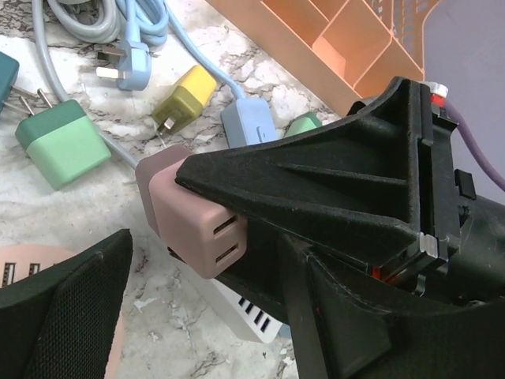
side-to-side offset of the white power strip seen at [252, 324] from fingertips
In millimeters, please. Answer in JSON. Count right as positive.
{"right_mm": 32}
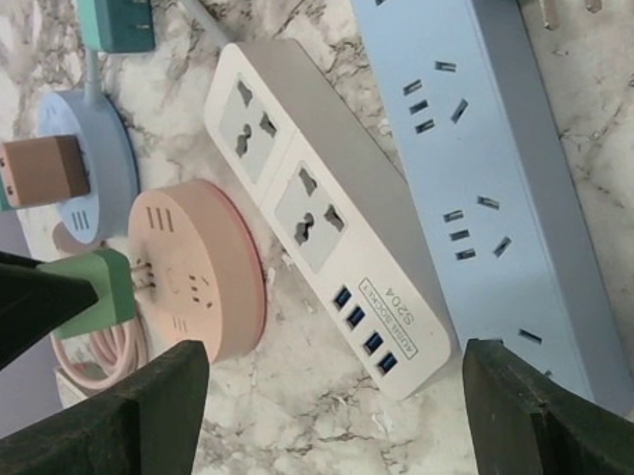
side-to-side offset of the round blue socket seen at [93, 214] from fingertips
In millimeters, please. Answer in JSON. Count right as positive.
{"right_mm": -176}
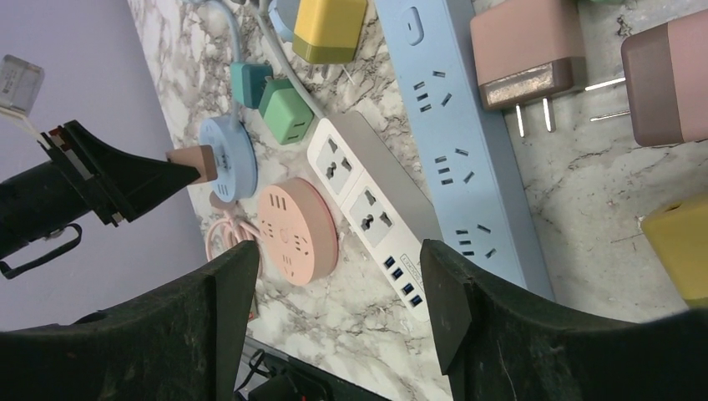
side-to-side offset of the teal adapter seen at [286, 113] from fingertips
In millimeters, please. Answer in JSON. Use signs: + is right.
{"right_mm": -51}
